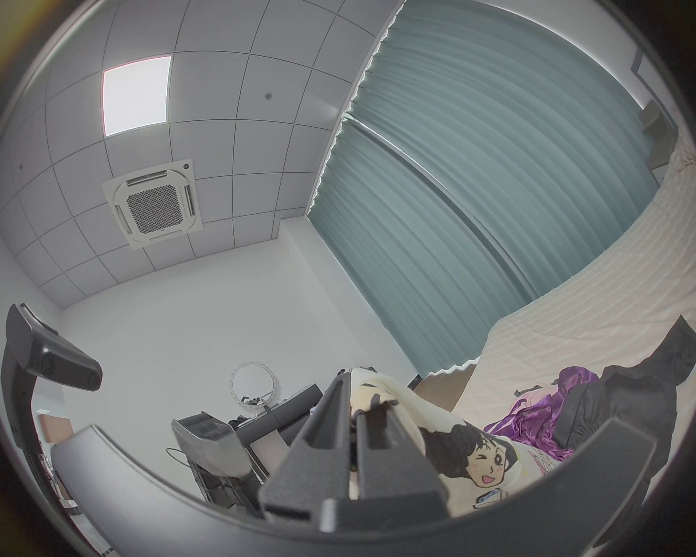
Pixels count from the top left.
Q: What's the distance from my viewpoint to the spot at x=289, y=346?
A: 210 centimetres
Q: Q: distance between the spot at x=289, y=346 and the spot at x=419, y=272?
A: 168 centimetres
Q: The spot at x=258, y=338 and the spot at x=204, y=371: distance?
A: 72 centimetres
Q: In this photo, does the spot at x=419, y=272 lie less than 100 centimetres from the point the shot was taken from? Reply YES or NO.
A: NO
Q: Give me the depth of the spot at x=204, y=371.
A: 157 centimetres
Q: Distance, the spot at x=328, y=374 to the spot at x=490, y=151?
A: 263 centimetres
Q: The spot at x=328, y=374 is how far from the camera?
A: 209 centimetres
